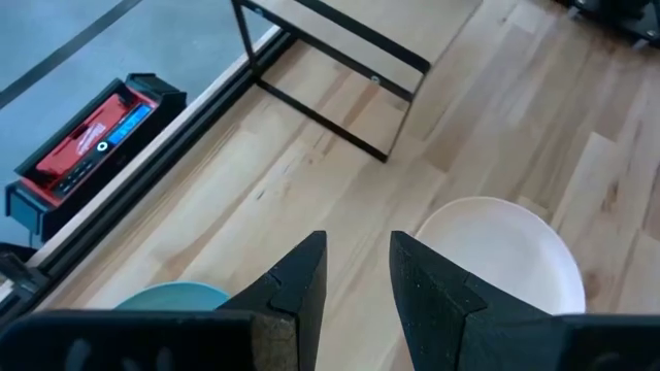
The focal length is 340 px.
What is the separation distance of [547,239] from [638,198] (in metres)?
0.149

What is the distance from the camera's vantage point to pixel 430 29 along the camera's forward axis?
30.2 cm

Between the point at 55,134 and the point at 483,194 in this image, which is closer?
the point at 483,194

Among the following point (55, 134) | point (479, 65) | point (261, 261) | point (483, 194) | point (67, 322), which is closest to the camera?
point (67, 322)

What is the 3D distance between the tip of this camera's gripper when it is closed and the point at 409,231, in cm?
28.8

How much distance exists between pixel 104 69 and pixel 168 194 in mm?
1475

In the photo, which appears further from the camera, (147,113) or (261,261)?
(147,113)

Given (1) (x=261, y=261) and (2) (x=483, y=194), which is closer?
(1) (x=261, y=261)

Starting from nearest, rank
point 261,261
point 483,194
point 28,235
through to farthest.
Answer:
point 261,261
point 483,194
point 28,235

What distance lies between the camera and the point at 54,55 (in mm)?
1502

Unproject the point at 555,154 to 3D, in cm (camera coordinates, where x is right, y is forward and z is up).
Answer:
(29.0, 43.0, 4.5)

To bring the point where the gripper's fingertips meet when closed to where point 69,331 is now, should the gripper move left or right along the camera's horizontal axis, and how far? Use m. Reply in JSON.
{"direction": "left", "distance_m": 0.037}

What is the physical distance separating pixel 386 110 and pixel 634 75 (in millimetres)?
380

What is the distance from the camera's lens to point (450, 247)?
377 millimetres

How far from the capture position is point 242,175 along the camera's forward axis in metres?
0.400

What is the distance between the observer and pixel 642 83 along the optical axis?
0.480 m

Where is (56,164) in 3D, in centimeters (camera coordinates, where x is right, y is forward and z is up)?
(-72.8, 87.2, 6.3)

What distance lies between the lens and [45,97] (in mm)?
1418

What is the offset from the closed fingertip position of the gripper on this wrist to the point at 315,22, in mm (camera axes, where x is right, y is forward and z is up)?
(-25, 190, 169)

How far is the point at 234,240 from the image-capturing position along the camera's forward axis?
37.2 cm

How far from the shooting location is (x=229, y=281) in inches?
13.98

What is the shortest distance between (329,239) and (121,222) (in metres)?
0.235

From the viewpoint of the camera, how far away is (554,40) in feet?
1.654

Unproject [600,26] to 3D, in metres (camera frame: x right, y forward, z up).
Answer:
(0.422, 0.519, 0.255)

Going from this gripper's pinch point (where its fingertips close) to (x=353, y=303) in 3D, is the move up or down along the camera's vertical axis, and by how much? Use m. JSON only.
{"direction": "down", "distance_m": 0.103}

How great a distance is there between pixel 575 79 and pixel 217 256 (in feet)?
1.782

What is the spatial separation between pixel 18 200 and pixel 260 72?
818 millimetres
